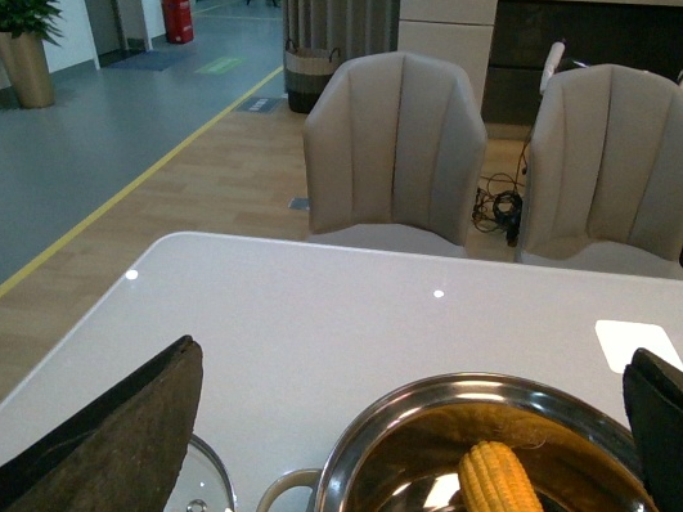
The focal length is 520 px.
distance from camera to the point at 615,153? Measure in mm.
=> 1318 millimeters
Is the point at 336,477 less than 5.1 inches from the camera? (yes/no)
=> no
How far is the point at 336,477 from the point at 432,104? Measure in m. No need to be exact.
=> 1.18 meters
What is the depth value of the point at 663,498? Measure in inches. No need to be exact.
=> 3 inches
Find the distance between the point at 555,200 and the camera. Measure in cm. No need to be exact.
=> 134 centimeters
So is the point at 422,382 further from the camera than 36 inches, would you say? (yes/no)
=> no
